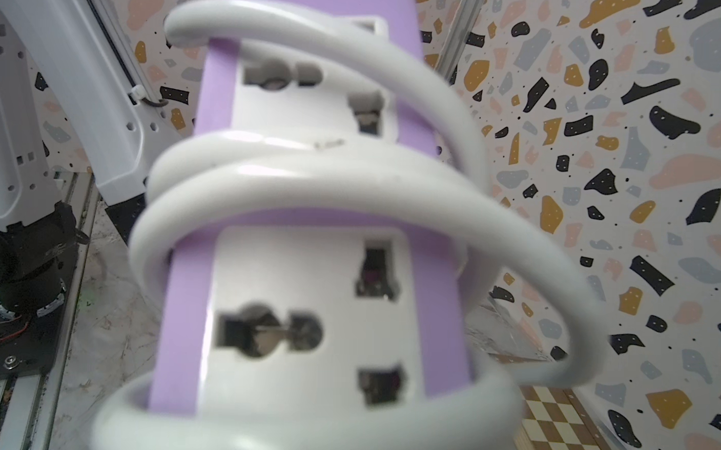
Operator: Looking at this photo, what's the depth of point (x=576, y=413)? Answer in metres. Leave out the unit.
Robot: 0.537
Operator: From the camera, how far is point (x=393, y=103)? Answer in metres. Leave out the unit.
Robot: 0.069
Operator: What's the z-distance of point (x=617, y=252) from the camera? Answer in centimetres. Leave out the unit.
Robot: 59.7
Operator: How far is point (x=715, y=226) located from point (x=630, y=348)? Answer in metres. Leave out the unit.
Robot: 0.193
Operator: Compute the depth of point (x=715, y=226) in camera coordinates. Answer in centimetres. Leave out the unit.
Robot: 51.1
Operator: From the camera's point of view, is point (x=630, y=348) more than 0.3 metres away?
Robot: yes
